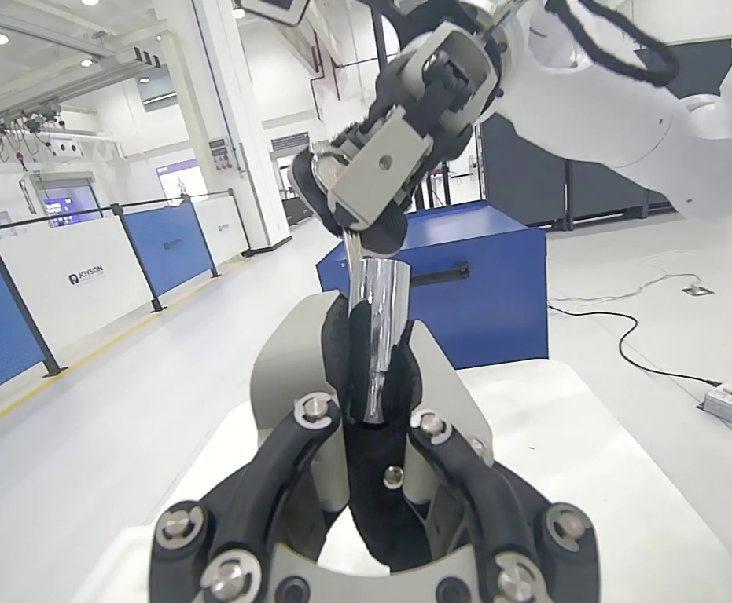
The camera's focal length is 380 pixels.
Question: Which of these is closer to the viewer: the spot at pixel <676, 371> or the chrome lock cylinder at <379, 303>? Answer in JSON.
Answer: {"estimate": "chrome lock cylinder at <379, 303>"}

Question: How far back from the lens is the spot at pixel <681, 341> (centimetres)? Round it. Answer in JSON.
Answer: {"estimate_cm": 166}

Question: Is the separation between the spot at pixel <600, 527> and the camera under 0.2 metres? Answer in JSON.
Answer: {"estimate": false}

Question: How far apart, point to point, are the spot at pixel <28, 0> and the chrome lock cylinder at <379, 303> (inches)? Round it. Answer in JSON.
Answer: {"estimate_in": 251}

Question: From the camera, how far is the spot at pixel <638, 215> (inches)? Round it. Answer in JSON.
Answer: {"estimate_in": 154}

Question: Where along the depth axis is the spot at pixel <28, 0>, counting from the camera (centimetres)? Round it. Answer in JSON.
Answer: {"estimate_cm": 406}

